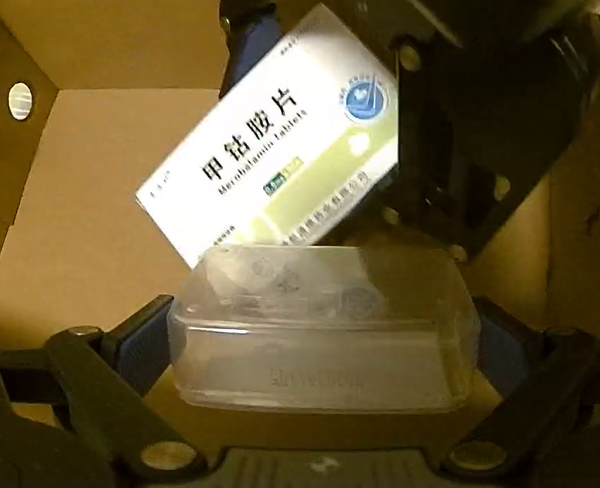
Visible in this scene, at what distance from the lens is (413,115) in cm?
15.2

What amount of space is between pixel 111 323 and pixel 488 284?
0.192 meters

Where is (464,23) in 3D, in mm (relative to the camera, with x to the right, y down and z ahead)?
(24, -32, 69)

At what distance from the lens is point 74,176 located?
0.307 metres

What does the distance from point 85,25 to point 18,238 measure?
0.136 m

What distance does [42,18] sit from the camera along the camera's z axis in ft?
0.845

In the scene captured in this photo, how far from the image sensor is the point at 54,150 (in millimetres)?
318

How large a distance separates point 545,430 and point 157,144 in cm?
27.8

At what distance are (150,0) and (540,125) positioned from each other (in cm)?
19.9

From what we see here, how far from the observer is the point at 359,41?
19.2 cm

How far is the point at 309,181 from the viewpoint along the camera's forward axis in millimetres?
212

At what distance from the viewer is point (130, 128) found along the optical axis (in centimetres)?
31.2

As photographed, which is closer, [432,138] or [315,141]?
[432,138]

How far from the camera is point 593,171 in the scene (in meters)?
0.174

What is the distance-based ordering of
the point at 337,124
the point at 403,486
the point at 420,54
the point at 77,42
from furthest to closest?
the point at 77,42 > the point at 337,124 > the point at 420,54 > the point at 403,486

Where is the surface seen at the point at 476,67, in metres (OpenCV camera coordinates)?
(0.046, -0.046, 0.128)

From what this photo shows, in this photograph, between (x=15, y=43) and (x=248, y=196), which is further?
(x=15, y=43)

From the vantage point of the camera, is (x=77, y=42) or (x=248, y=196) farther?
(x=77, y=42)

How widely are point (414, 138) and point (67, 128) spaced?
0.254 metres

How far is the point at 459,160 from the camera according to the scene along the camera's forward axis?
154mm

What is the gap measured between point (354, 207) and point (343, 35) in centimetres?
6.8

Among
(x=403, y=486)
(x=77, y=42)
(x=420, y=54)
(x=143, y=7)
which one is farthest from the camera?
(x=77, y=42)

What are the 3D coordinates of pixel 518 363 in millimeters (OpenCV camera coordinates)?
(46, 26, 104)
